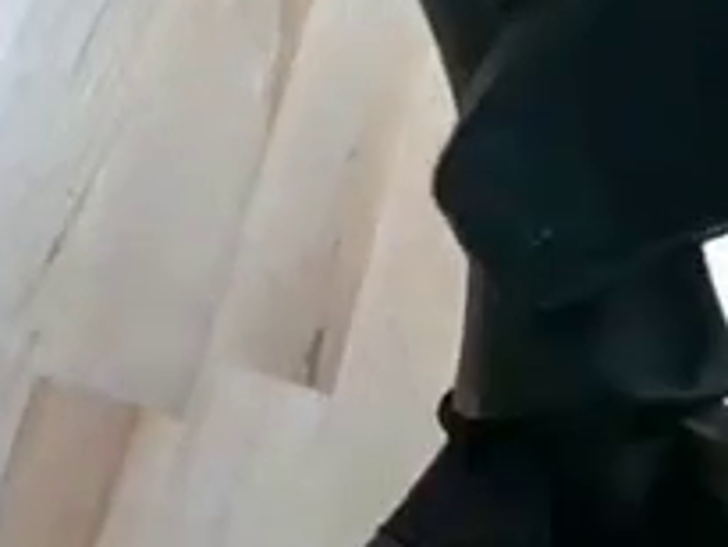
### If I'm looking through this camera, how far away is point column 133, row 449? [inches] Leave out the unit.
12.9

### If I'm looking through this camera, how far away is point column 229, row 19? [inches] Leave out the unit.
14.2

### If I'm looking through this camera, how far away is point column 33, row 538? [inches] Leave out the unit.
12.3

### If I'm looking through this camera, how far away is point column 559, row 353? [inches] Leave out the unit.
3.6

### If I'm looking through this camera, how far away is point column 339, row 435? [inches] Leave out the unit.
14.2

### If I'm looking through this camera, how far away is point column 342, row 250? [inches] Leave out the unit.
14.6

